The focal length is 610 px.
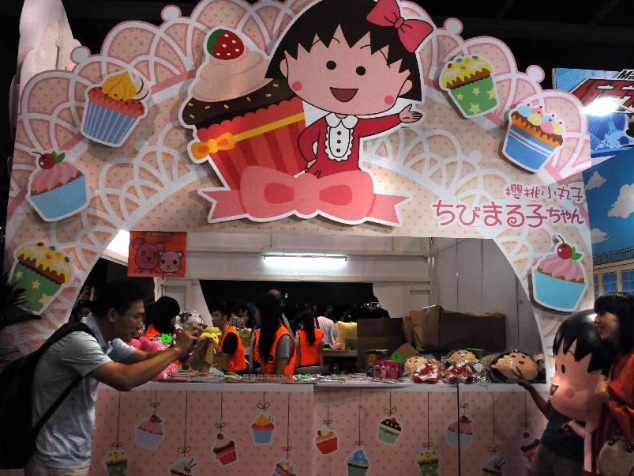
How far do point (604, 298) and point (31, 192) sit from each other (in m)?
3.88

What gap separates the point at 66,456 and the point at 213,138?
2.59 m

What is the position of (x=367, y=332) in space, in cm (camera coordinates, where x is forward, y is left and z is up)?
(571, -48, -89)

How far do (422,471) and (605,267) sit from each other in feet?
6.84

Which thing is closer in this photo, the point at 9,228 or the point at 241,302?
the point at 9,228

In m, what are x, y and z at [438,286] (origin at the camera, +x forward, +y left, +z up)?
(6.02, -1.21, -0.48)

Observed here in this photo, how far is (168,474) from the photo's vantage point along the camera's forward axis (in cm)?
429

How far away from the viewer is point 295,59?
15.3 ft

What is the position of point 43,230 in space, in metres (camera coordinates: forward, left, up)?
(4.47, 1.99, 0.05)

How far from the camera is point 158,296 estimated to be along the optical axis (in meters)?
5.56

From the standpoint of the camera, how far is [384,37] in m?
4.74

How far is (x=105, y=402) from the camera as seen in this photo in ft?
14.2

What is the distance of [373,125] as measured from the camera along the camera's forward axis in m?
4.68

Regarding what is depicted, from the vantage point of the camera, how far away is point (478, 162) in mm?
4792

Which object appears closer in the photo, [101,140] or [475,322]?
[101,140]

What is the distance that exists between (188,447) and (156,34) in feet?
9.97

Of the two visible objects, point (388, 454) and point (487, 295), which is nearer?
point (388, 454)

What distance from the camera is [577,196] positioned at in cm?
486

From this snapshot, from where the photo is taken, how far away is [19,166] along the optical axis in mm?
4502

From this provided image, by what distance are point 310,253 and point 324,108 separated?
161 cm

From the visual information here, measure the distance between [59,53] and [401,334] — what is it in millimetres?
3891
